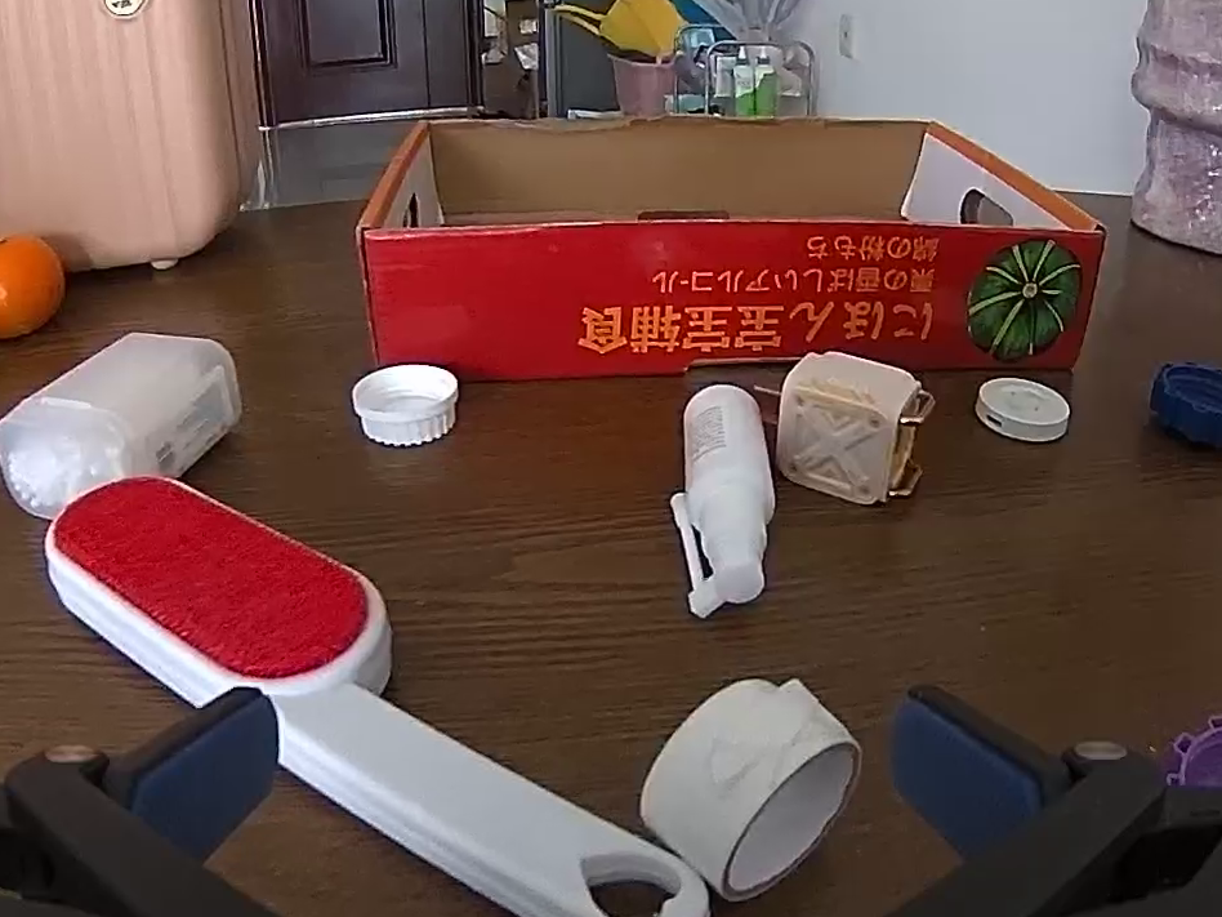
Does the white tape roll exceed the width that fits between gripper fingers opened to 0.07 m?
=> no
Relative to the white tape roll, is the red cardboard box @ x=669, y=241 farther from or closer to the camera?
=> farther
The red cardboard box @ x=669, y=241 stays where it is. Does the white tape roll need to move up or down in the image to get there?
=> up
